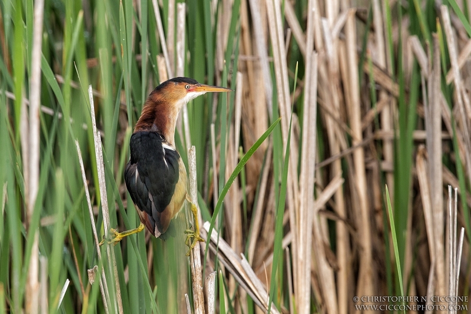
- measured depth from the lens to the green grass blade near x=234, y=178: 0.793 metres
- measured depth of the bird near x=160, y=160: 0.916 metres
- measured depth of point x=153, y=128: 0.976 metres
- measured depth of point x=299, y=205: 1.035 metres
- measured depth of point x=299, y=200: 1.037 metres
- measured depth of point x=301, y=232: 1.012 metres
